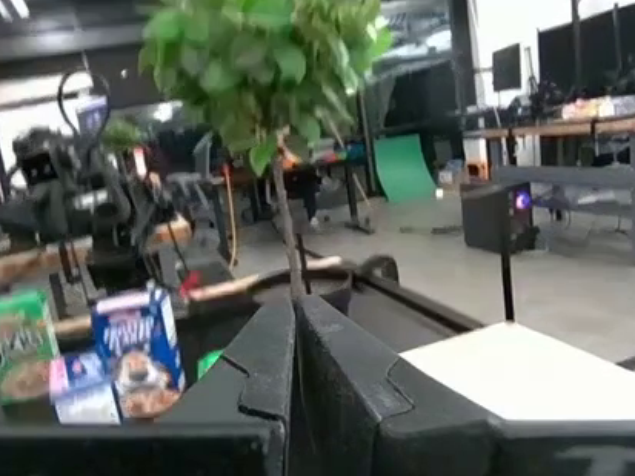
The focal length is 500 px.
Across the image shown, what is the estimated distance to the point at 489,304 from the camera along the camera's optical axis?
2.585 metres

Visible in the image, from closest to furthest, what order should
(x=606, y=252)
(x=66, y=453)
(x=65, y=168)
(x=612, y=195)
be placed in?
(x=66, y=453)
(x=65, y=168)
(x=606, y=252)
(x=612, y=195)

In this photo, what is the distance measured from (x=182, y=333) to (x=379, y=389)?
650 mm

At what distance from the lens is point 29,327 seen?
23.75 inches

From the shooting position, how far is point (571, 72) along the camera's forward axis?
12.037ft

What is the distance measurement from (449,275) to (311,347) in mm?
3040

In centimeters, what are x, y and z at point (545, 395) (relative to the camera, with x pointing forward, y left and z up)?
(36.4, -15.5, -10.9)

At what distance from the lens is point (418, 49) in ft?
16.056

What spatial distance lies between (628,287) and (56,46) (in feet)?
13.341

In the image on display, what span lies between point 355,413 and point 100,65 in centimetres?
438.3

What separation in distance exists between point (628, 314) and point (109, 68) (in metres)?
3.774

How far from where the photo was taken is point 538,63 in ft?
12.840

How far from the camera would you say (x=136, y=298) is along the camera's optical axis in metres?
0.487

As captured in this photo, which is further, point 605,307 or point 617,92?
point 617,92

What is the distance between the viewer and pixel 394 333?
606mm

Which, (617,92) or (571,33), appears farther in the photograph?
(571,33)

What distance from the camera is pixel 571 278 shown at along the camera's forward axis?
2.743m

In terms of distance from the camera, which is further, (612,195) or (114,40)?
(114,40)

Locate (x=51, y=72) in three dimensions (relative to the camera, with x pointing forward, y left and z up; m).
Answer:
(3.675, 2.076, 1.293)

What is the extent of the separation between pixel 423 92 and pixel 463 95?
1.656 ft

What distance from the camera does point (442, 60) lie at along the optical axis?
499.1cm

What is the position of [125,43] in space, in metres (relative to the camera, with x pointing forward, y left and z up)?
(3.911, 1.567, 1.585)

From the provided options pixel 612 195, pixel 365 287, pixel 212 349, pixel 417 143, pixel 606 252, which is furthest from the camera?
pixel 417 143
